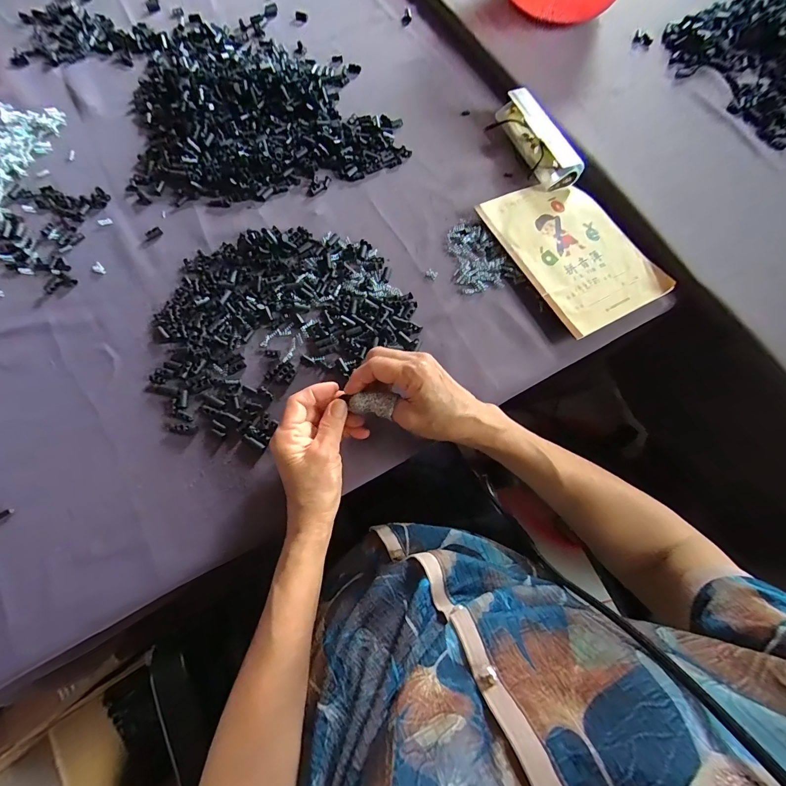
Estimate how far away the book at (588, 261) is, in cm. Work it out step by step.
Endpoints: (523, 188), (626, 316)
Real span ≈ 19.8 cm
Apparent span = √((626 − 523)² + (316 − 188)²) = 164 px
Focal length ≈ 370 px
Distance = focal length × real span / apparent span = 370 × 19.8 / 164 = 44.7 cm
